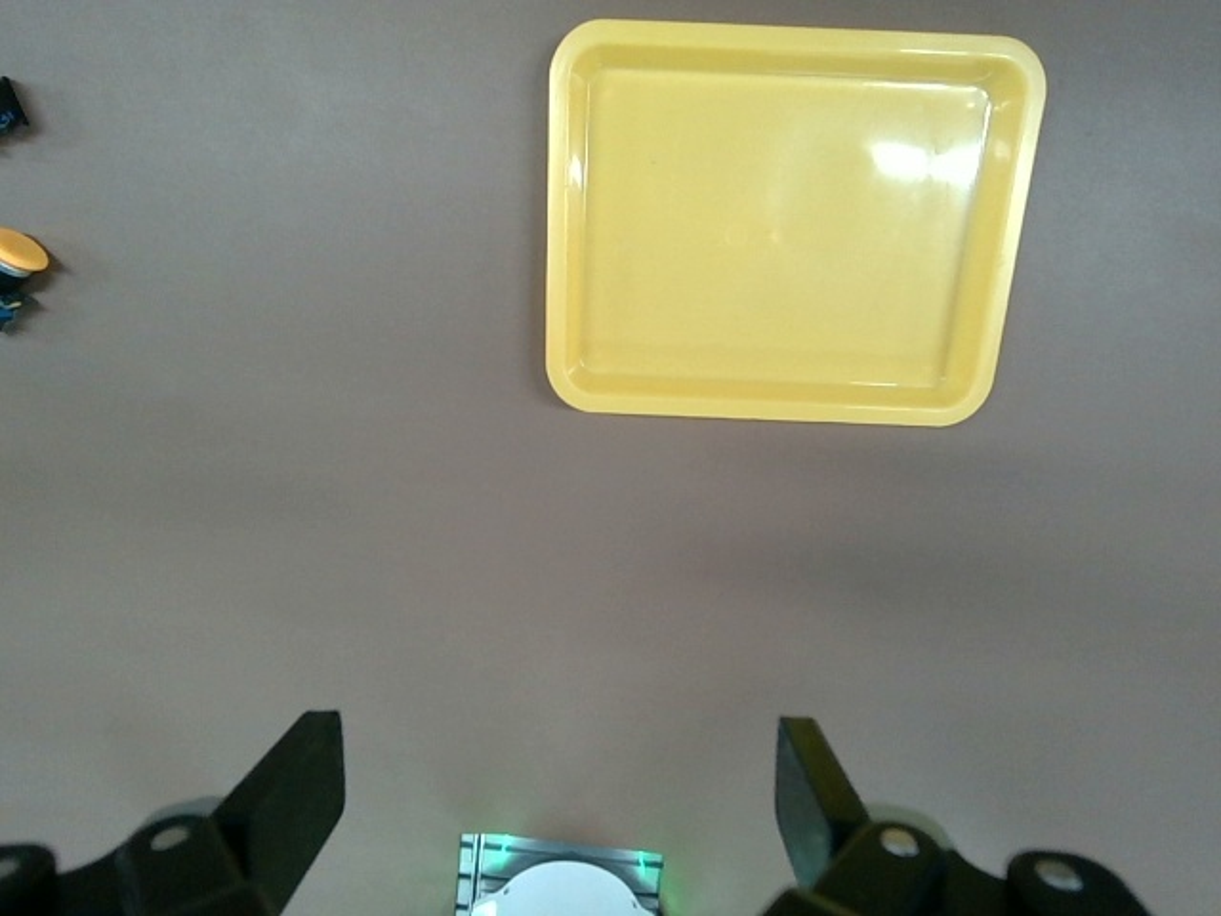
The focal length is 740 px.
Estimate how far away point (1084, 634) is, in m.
0.63
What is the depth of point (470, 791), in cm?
68.9
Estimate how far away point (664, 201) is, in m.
0.54
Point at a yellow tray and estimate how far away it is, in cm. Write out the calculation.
Pixel: (794, 222)
Endpoints: (548, 214), (1019, 233)
Apparent size = sqrt((1019 - 548)^2 + (233 - 214)^2) = 471 px
Real size ≈ 33.6 cm
Depth = focal length * real size / apparent size = 740 * 33.6 / 471 = 52.8 cm
